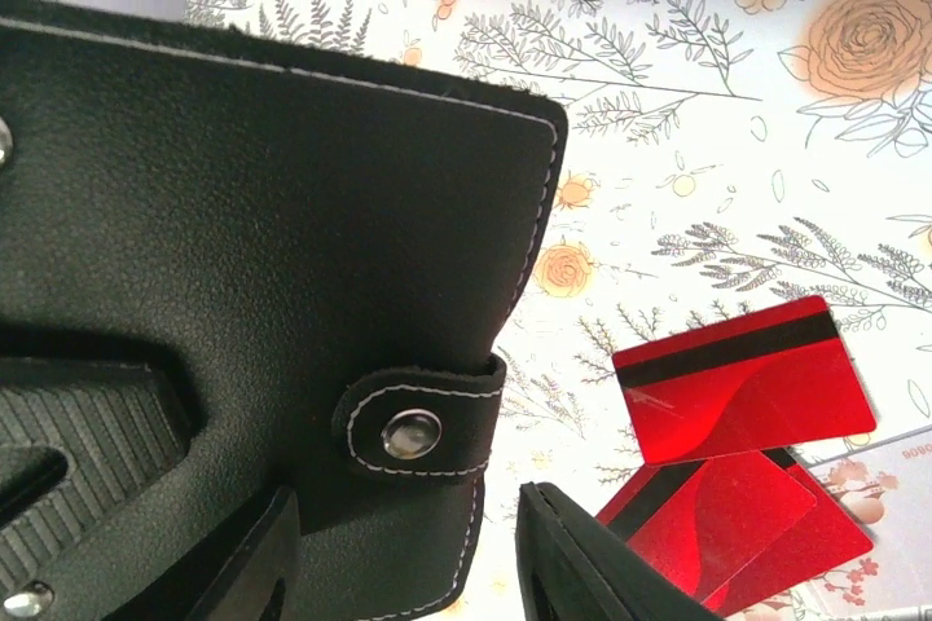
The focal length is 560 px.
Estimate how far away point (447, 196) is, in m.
0.082
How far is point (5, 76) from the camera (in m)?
0.062
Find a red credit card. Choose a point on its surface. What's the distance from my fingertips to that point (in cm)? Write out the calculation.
Where the fingertips would meet: at (415, 513), depth ≈ 9.5 cm
Red credit card: at (738, 387), depth ≈ 23.0 cm
Ahead = object depth - fingertip depth = 23.0 - 9.5 = 13.5 cm
Right of the fingertips ≈ 13.7 cm
Down from the fingertips ≈ -0.4 cm
Distance = sqrt(ahead^2 + right^2 + down^2) = sqrt(13.5^2 + 13.7^2 + (-0.4)^2) = 19.2 cm
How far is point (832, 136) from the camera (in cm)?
20.9
